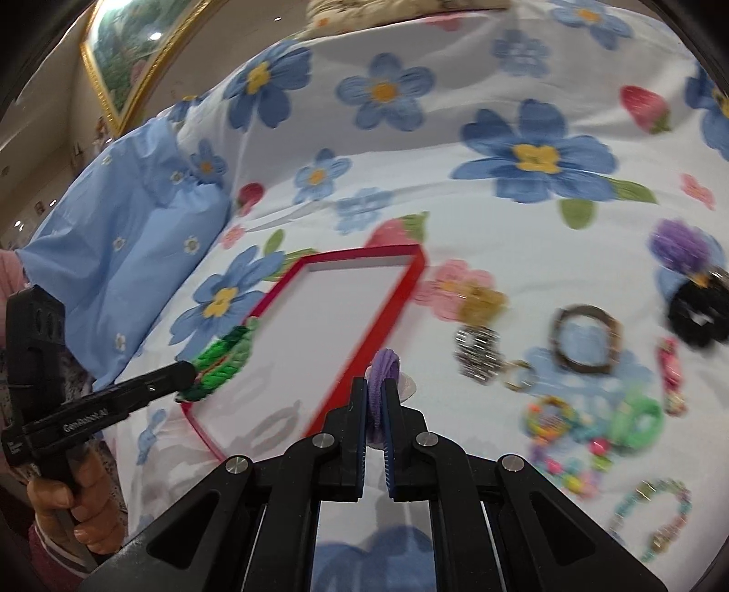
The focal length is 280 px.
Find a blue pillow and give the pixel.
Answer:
(119, 255)

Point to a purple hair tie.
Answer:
[385, 364]

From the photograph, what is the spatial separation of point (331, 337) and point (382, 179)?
322 mm

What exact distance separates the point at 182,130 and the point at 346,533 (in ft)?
3.429

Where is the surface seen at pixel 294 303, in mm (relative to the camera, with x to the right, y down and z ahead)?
(-105, -12, 377)

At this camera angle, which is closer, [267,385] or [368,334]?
[368,334]

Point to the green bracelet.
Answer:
(219,364)

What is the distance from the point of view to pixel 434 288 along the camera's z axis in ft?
0.922

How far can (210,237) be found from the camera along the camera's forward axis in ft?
2.159

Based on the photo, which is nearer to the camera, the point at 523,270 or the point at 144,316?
the point at 523,270

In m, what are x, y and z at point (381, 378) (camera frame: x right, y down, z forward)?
(0.005, 0.028, 0.119)

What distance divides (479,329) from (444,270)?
0.303 feet

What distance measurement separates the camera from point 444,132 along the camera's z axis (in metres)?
0.415

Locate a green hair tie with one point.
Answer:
[638, 421]

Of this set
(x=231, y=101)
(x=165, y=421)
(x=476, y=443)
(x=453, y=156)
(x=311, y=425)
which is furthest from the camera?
(x=231, y=101)

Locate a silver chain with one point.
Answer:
[476, 353]

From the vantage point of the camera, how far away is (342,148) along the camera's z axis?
503 mm

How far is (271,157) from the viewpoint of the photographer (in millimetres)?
565

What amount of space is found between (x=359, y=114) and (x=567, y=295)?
0.476 meters

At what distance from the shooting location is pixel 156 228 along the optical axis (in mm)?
602

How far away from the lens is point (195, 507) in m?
0.046

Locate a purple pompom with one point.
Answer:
[679, 246]

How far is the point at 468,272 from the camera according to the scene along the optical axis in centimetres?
27.3
